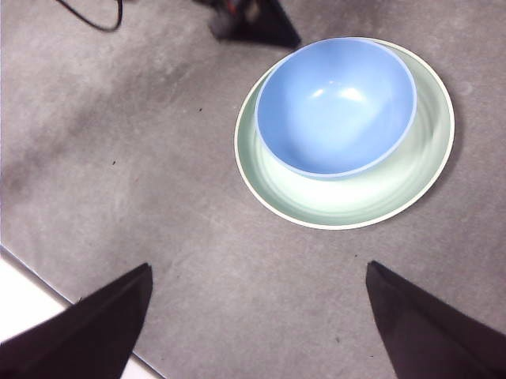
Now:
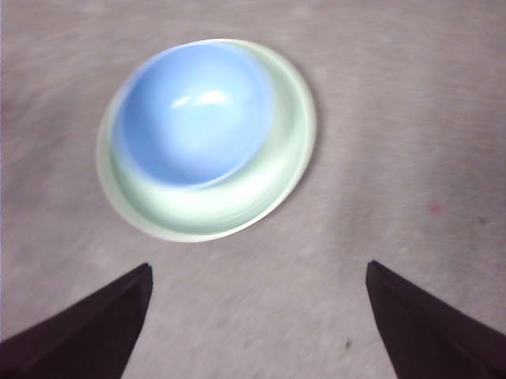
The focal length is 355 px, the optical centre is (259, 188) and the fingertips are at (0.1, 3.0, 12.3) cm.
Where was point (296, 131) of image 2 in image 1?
[433, 143]
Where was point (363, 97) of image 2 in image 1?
out of view
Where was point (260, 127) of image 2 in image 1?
[396, 132]
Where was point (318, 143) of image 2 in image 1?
[451, 161]
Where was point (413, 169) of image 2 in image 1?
out of view
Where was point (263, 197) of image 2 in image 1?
[383, 202]
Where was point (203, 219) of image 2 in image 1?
[317, 209]
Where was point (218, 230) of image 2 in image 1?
[332, 222]
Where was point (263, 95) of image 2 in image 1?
[410, 102]
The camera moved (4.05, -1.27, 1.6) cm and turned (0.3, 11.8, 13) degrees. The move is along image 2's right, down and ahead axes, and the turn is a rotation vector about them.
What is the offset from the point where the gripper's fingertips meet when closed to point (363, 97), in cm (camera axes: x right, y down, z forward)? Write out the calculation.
Same point in image 1: out of view, so can't triangulate
Depth by eye ≈ 34.5 cm
Right of the camera = (x - centre x) * depth / focal length = (363 - 259) * 34.5 / 355 = 10.1 cm
Down from the camera = (y - centre y) * depth / focal length = (97 - 188) * 34.5 / 355 = -8.8 cm
Offset = (right, down, depth) - fingertips = (10.1, -8.8, 34.5) - (0.1, 3.0, 12.3) = (10.0, -11.8, 22.2) cm
Between the fingers? no
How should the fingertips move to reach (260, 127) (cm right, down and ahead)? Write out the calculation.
Same point in image 1: (396, 132)
Lens distortion: small
Without the rotation = (396, 132) rotated by (-0.3, -11.8, -13) degrees = (303, 117)
Parallax in x = 303 - 260 = 43 px
Pixels from centre = 303 - 259 = 44 px
Depth = (focal length * move right - pixels from centre * move ahead) / parallax = (355 * 4.05 - 44 * 1.6) / 43 = (1437.75 - 70.4) / 43 = 1367.35 / 43 = 31.8 cm
Right of the camera = (x - centre x) * depth / focal length = (260 - 259) * 31.8 / 355 = 0.1 cm
Down from the camera = (y - centre y) * depth / focal length = (127 - 188) * 31.8 / 355 = -5.5 cm
Offset = (right, down, depth) - fingertips = (0.1, -5.5, 31.8) - (0.1, 3.0, 12.3) = (0.0, -8.5, 19.5) cm
Between the fingers? no
